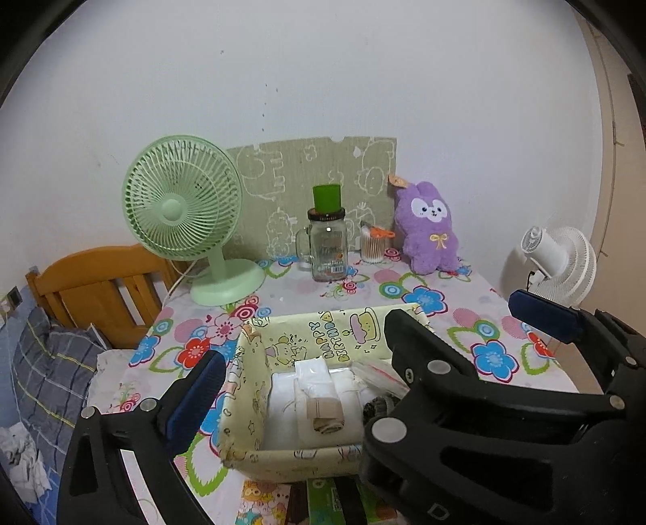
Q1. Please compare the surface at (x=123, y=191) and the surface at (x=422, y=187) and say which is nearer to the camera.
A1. The surface at (x=123, y=191) is nearer the lens.

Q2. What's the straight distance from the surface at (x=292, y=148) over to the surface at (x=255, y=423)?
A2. That's roughly 51.7 centimetres.

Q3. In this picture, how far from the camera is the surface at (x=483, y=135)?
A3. 48.6 centimetres or so.

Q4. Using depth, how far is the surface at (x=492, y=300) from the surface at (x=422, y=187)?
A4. 30.4 centimetres

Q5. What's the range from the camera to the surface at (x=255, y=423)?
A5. Its depth is about 19.9 centimetres.

